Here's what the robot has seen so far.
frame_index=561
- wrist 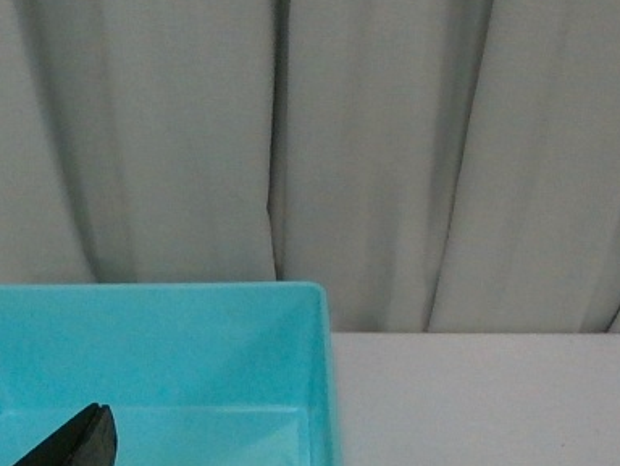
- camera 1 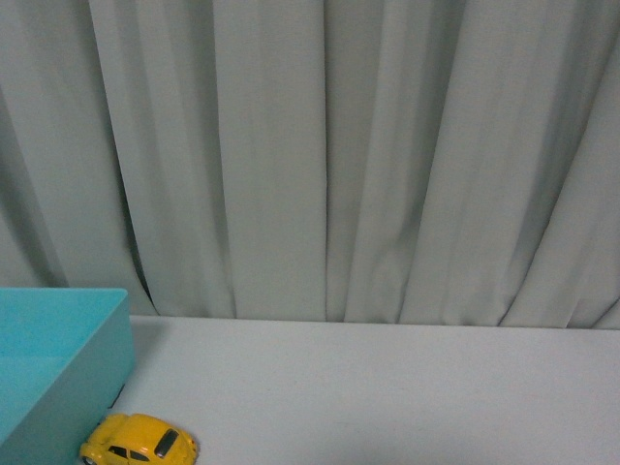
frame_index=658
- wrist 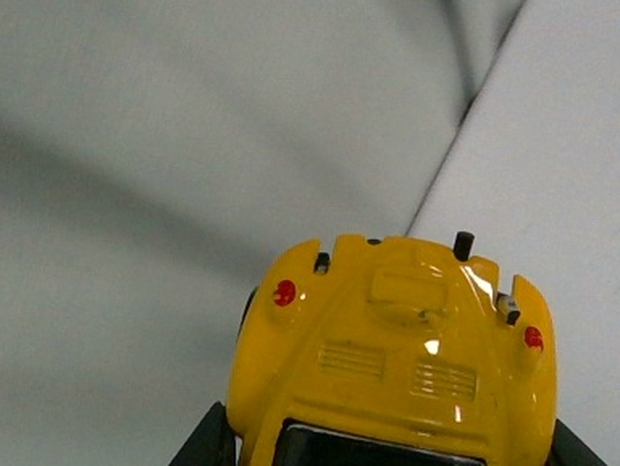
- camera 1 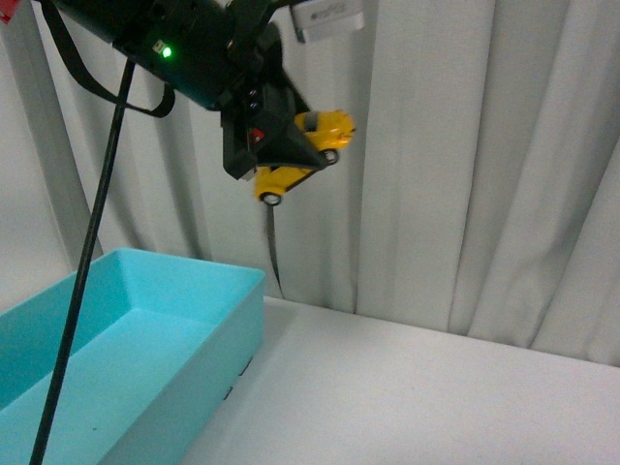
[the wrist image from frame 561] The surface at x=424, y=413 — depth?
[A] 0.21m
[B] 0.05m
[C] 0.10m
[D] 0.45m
D
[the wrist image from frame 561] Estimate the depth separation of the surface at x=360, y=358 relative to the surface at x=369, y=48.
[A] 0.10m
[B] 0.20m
A
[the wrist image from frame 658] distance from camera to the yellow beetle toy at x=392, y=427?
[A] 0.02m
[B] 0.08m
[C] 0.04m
B
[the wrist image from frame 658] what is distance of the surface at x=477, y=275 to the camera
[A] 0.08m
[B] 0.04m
A
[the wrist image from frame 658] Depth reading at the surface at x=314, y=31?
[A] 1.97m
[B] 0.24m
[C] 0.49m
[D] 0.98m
B
